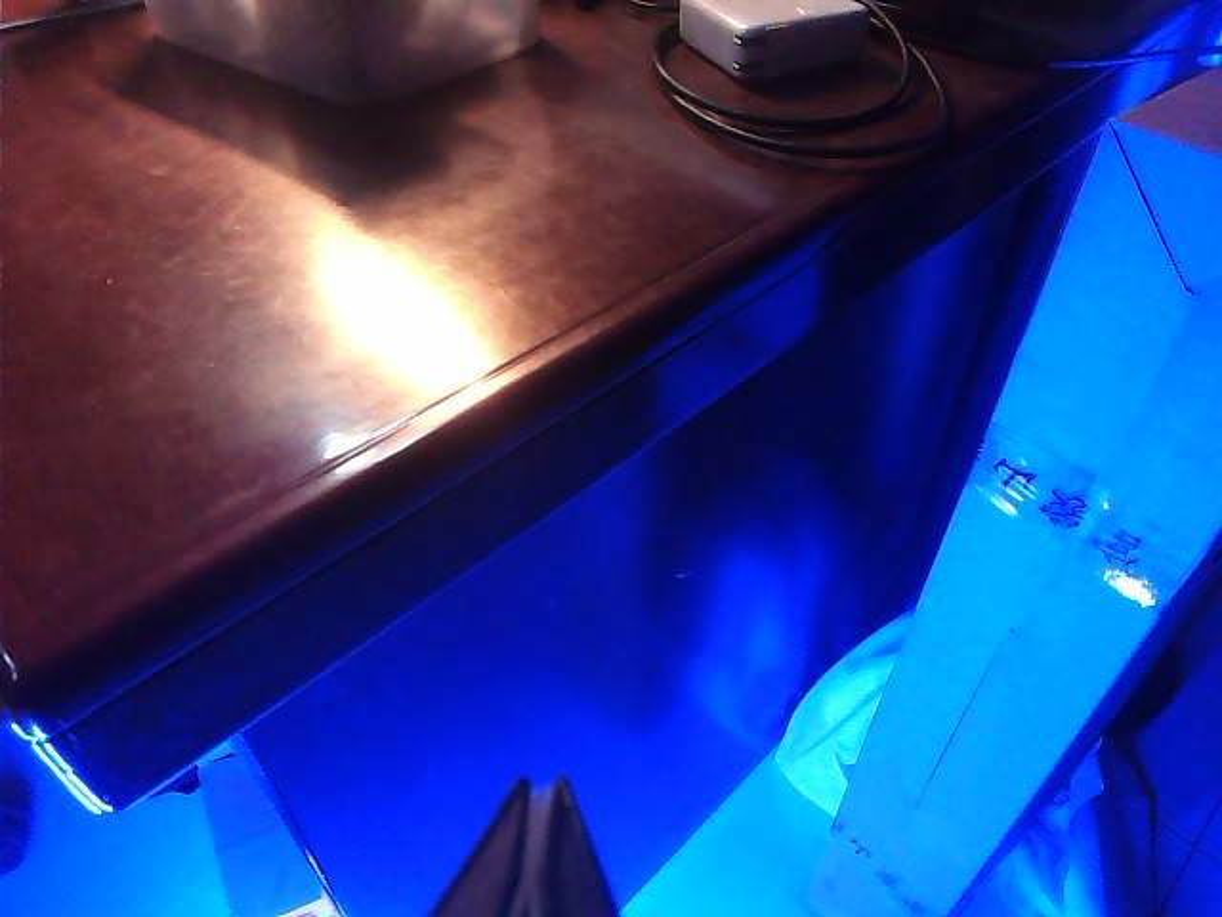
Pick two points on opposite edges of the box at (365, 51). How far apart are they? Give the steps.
Real size ≈ 19.4 cm
Edge pixels: (191, 51), (522, 51)
Apparent size = 522 - 191 = 331 px
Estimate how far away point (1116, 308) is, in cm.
38.2
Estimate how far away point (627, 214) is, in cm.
36.2
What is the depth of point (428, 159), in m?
0.40
